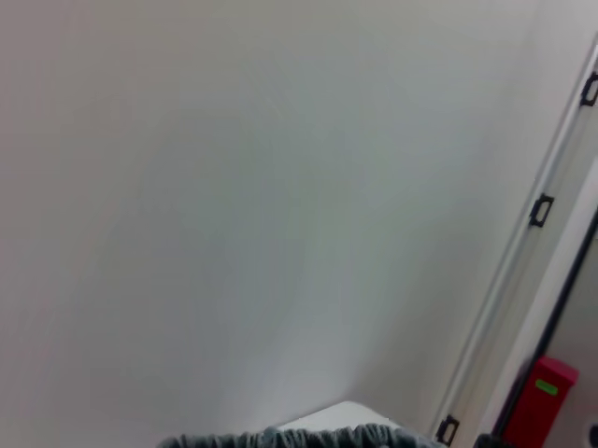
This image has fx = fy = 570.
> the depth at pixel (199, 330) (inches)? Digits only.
19.0
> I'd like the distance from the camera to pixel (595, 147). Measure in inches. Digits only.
79.8
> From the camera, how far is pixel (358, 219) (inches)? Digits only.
25.3
